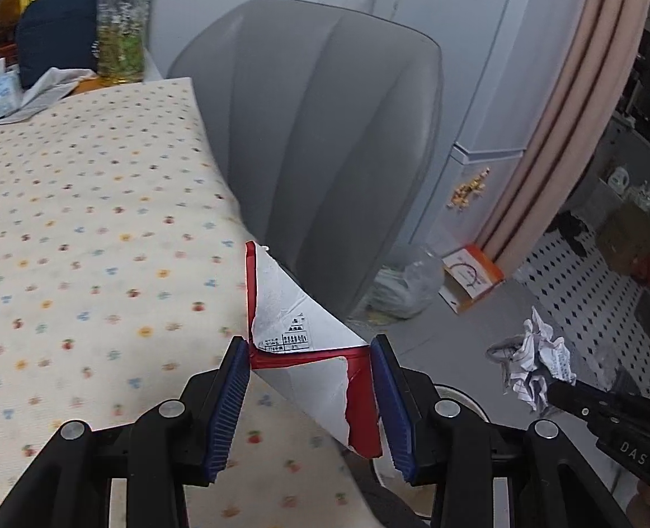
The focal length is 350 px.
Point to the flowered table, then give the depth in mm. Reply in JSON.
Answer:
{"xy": [73, 247], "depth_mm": 209}

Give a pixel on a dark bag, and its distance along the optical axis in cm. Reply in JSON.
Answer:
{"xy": [56, 34], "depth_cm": 34.9}

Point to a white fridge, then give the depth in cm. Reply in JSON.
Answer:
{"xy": [493, 40], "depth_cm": 66.1}

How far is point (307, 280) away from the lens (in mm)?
595

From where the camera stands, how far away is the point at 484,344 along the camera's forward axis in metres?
1.17

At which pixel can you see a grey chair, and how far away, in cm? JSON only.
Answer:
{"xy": [325, 135], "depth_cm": 49.9}

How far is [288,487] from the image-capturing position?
0.14 meters

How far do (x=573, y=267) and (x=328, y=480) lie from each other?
2159mm

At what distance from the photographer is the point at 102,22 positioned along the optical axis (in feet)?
1.15

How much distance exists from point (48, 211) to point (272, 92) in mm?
405

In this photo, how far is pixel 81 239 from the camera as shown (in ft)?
0.71

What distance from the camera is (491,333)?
121.0 cm

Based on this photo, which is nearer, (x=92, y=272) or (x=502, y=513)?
(x=92, y=272)

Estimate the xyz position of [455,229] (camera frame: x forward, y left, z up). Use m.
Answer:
(1.174, -0.471, 0.124)

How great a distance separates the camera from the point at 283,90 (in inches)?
20.07

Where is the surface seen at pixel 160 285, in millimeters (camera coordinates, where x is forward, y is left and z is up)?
(208, 108, -15)

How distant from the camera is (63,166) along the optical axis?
268 millimetres

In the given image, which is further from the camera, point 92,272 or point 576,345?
point 576,345

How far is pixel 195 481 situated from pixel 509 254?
1467 mm

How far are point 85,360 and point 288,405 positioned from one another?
122mm

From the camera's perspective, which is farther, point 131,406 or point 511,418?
point 511,418
